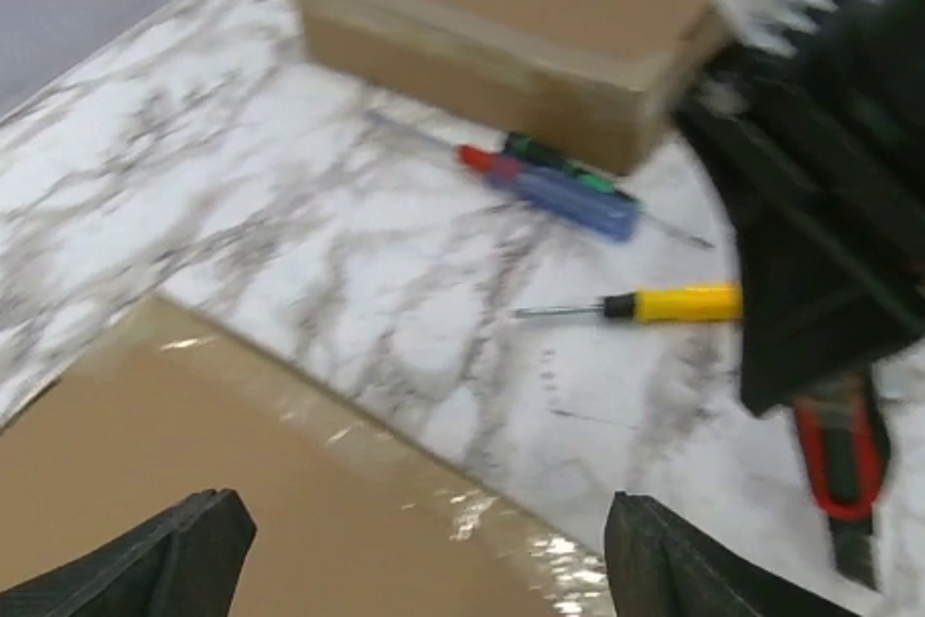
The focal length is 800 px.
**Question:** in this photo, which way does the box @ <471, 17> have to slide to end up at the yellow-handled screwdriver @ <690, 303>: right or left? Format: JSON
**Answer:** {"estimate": "right"}

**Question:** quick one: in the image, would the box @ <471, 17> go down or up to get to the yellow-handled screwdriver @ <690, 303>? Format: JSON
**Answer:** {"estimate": "down"}

